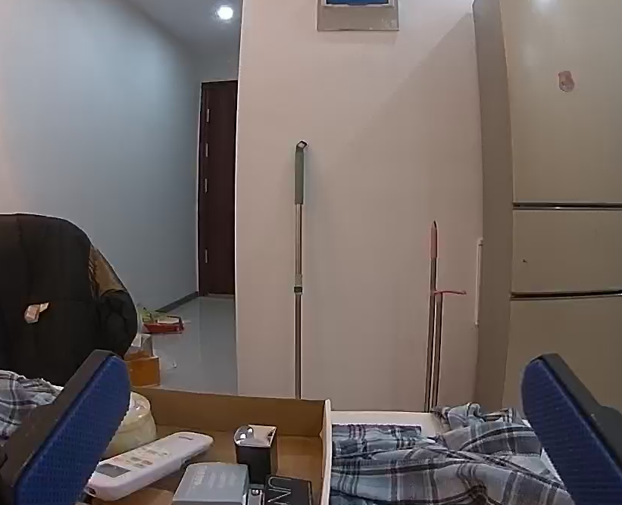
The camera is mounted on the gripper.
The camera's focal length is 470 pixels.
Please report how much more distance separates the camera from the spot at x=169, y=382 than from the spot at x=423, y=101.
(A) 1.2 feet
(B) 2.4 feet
(B) 2.4 feet
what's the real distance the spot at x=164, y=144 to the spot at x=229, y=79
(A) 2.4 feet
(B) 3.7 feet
(B) 3.7 feet
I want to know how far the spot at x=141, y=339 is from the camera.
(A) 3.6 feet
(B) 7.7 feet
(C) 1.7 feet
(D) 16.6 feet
(B) 7.7 feet
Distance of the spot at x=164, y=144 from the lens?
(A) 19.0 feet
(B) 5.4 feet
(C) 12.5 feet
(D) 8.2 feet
(C) 12.5 feet
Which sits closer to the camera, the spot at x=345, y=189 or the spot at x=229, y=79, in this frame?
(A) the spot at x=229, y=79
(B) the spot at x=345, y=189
(B) the spot at x=345, y=189
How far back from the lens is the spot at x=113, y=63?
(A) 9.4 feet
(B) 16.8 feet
(A) 9.4 feet
